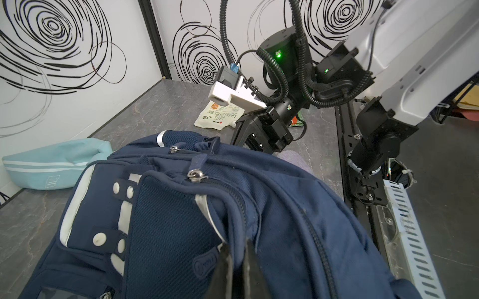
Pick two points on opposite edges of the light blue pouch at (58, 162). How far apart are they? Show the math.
Real size: about 9.9 cm
Edges: (54, 144), (64, 188)
Size in the image = sqrt((64 - 54)^2 + (188 - 144)^2) = 45 px
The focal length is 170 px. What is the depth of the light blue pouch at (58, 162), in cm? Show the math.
Distance = focal length * real size / size in the image = 170 * 9.9 / 45 = 37.4 cm
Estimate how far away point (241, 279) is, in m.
0.075
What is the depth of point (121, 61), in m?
0.593
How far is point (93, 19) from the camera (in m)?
0.490
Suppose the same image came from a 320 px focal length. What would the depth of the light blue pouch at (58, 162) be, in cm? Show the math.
Distance = focal length * real size / size in the image = 320 * 9.9 / 45 = 70.4 cm
